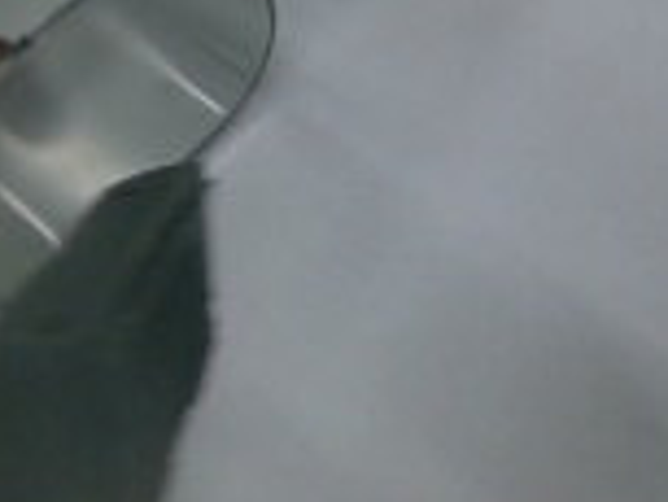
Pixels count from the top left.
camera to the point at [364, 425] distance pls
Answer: Approximately 130 millimeters
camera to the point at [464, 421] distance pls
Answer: Approximately 128 millimeters
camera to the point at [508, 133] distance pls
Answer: Approximately 146 millimeters
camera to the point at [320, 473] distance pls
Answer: Approximately 128 millimeters
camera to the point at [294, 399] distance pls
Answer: Approximately 132 millimeters
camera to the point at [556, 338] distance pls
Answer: Approximately 132 millimeters
